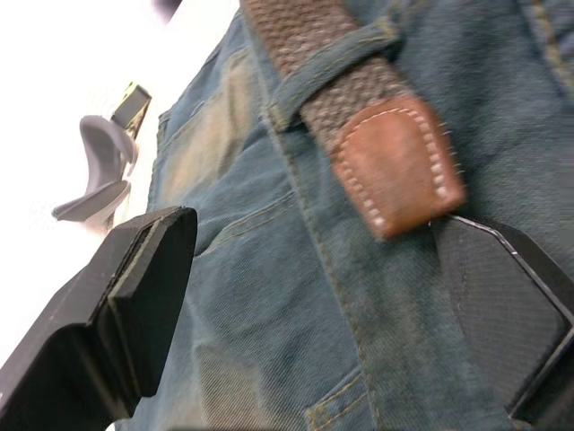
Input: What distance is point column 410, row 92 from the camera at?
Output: The z-distance from the camera to point column 410, row 92 is 10.1 centimeters.
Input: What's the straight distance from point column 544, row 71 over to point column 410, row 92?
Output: Between point column 544, row 71 and point column 410, row 92, the distance is 3.2 centimeters.
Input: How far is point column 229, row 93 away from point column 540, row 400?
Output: The Euclidean distance from point column 229, row 93 to point column 540, row 400 measures 20.8 centimeters.
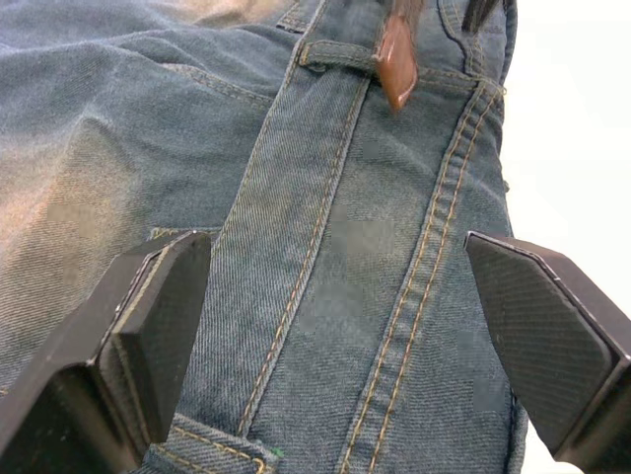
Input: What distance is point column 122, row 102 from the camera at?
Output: The z-distance from the camera to point column 122, row 102 is 20.1 centimeters.
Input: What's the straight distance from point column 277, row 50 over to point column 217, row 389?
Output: Between point column 277, row 50 and point column 217, row 389, the distance is 19.2 centimeters.
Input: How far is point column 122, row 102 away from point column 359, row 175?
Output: The Euclidean distance from point column 122, row 102 to point column 359, row 175 measures 12.8 centimeters.
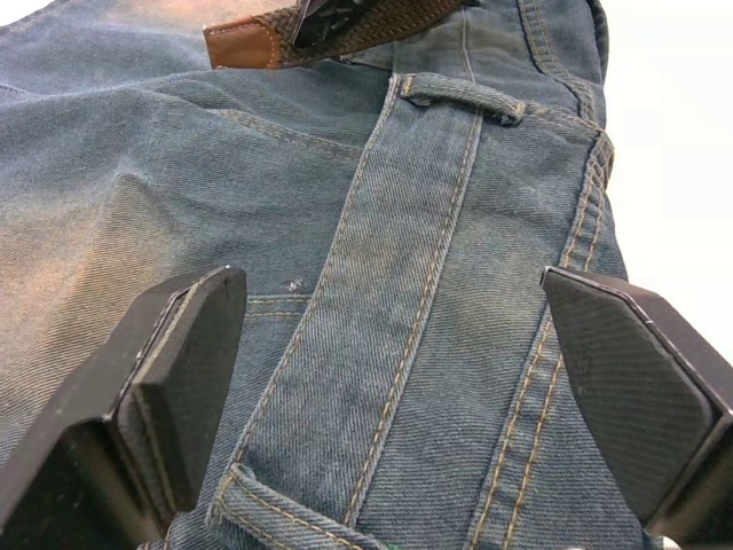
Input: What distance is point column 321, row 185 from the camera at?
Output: The z-distance from the camera to point column 321, row 185 is 20.7 centimeters.
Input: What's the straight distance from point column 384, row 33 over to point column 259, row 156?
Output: Between point column 384, row 33 and point column 259, row 156, the distance is 9.0 centimeters.
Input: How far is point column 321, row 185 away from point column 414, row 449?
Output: The Euclidean distance from point column 321, row 185 to point column 414, row 449 measures 12.0 centimeters.
